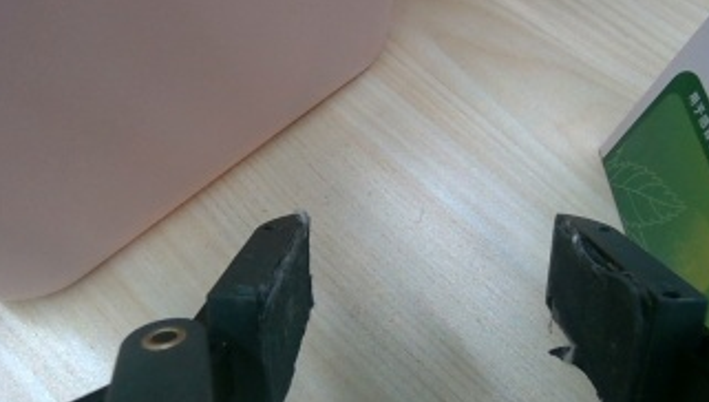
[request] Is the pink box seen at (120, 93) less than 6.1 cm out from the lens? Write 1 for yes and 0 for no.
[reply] 0
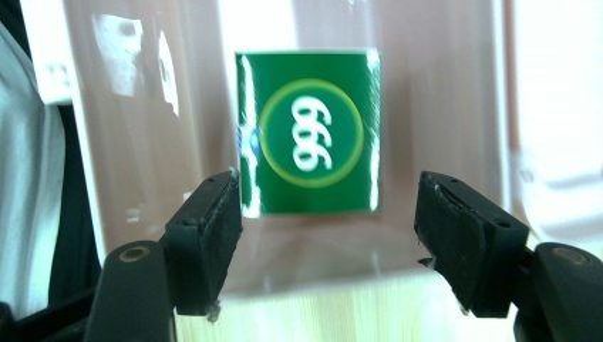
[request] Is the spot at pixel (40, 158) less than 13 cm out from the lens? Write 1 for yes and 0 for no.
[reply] 0
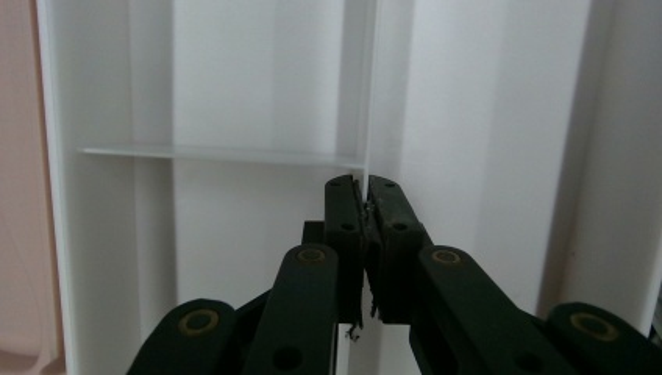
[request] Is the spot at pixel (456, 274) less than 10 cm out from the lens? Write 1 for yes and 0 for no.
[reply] 1
